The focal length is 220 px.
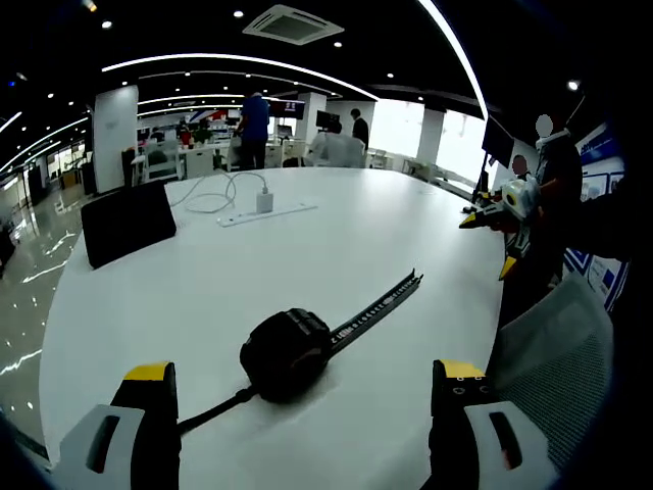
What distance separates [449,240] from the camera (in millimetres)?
590

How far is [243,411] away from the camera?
16.5 cm

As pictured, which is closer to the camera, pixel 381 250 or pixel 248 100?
pixel 381 250

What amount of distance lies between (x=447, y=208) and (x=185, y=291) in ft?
3.842

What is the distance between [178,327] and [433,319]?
1.227 ft

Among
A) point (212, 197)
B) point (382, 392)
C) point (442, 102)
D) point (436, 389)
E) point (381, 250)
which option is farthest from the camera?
point (442, 102)

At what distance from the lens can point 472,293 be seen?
367 millimetres

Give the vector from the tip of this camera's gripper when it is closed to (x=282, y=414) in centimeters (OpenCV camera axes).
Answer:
(-3.4, 9.3, 5.4)

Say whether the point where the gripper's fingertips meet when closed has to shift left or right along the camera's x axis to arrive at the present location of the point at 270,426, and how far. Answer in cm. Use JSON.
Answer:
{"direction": "left", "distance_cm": 4.4}

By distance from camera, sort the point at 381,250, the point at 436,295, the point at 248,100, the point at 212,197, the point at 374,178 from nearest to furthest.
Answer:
the point at 436,295, the point at 381,250, the point at 212,197, the point at 374,178, the point at 248,100

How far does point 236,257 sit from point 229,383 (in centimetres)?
23.8

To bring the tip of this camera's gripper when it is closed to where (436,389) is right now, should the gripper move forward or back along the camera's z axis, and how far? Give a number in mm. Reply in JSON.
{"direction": "back", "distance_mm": 36}

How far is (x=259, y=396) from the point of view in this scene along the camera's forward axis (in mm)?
183

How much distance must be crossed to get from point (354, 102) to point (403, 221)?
716.0cm

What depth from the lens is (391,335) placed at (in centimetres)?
27.0

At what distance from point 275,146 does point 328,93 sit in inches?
163.69

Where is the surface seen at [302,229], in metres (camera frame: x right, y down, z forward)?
(-0.026, -0.068, 0.508)

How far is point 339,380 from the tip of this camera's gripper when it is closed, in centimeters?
12.2

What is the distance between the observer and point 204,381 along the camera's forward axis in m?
0.183

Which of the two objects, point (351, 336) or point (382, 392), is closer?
point (382, 392)

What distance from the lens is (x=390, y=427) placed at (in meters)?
0.161

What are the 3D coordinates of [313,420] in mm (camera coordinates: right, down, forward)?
(0, 157, 168)

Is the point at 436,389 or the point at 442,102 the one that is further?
the point at 442,102

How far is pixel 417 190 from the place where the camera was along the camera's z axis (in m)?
1.231

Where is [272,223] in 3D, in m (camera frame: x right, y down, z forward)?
(-0.099, -0.086, 0.519)

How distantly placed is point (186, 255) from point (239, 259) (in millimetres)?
110

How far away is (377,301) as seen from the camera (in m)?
0.312
